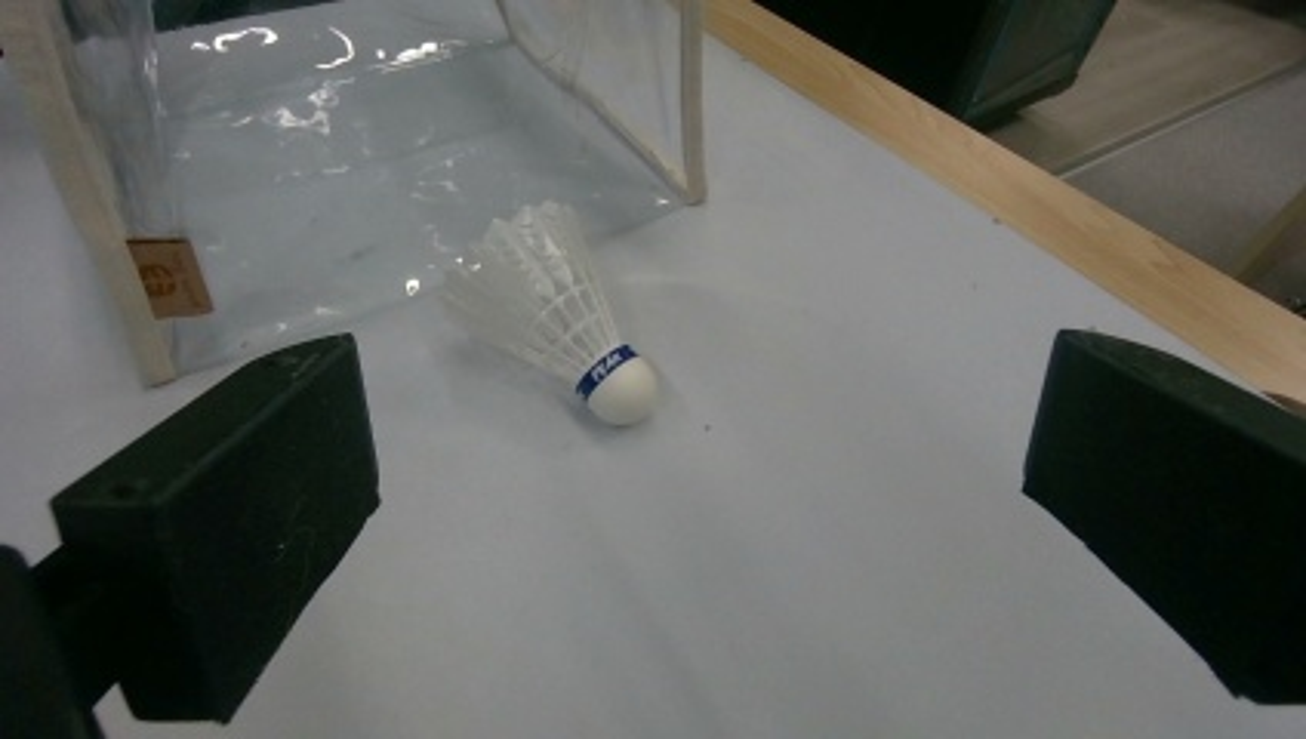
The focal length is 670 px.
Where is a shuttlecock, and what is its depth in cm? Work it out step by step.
Position in the image: (562, 312)
Edge pixels: (484, 239), (658, 391)
Apparent size = √((658 - 484)² + (391 - 239)²) = 231 px
True size ≈ 8.0 cm
Distance = focal length × true size / apparent size = 670 × 8.0 / 231 = 23.2 cm
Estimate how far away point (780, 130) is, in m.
0.380
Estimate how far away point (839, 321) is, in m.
0.286
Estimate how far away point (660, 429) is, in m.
0.246
